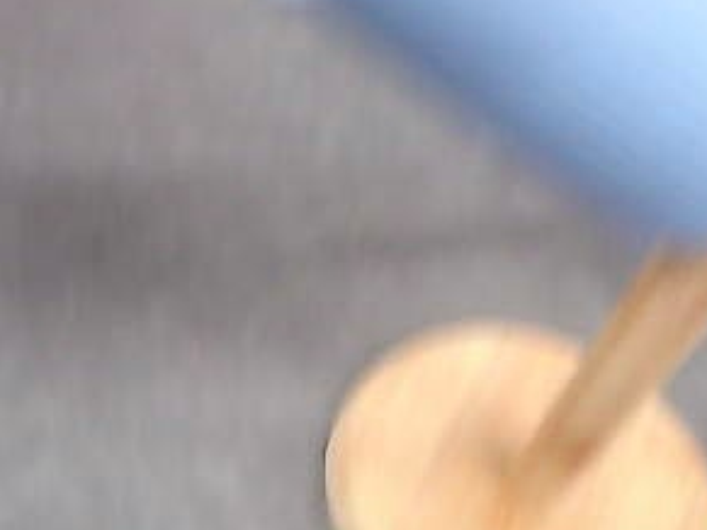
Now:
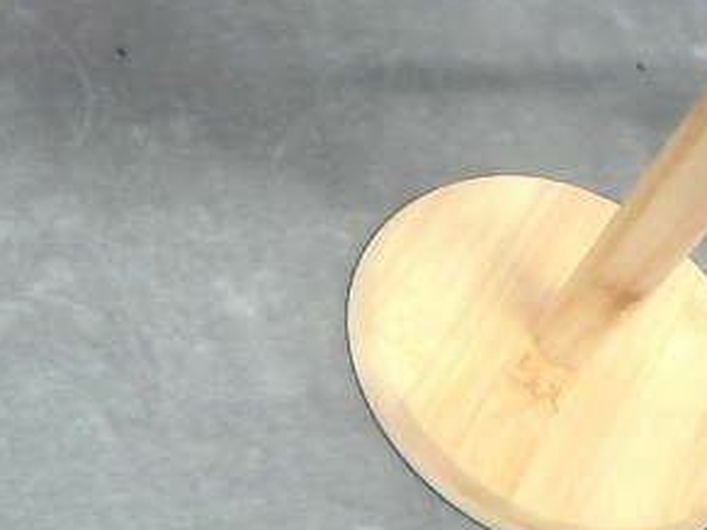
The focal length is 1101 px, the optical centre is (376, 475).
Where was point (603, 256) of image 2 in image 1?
[562, 417]
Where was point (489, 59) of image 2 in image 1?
[443, 222]
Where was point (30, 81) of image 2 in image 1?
[16, 285]
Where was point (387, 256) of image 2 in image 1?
[359, 420]
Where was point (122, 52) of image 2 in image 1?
[99, 249]
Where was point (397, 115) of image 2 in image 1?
[360, 283]
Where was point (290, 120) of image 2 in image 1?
[260, 297]
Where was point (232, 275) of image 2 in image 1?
[212, 450]
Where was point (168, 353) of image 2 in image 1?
out of view
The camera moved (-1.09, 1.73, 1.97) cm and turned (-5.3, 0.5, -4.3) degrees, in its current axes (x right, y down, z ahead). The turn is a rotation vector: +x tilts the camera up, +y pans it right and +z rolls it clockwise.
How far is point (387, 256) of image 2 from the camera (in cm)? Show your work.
Match in image 1: (359, 420)
Lens distortion: small
Without the rotation = (359, 420) rotated by (5.3, -0.5, 4.3) degrees = (357, 316)
Parallax in y = 316 - 256 = 60 px
Pixels from centre = 316 - 475 = -159 px
Depth = (focal length × move down - pixels from centre × move ahead) / parallax = (1101 × 1.73 - (-159) × 1.97) / 60 = (1904.73 - (-313.23)) / 60 = 2217.96 / 60 = 37.0 cm
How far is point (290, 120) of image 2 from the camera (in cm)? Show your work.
Match in image 1: (260, 297)
Lens distortion: small
Without the rotation = (260, 297) rotated by (5.3, -0.5, 4.3) degrees = (266, 182)
Parallax in y = 182 - 120 = 62 px
Pixels from centre = 182 - 475 = -293 px
Depth = (focal length × move down - pixels from centre × move ahead) / parallax = (1101 × 1.73 - (-293) × 1.97) / 62 = (1904.73 - (-577.21)) / 62 = 2481.94 / 62 = 40.0 cm
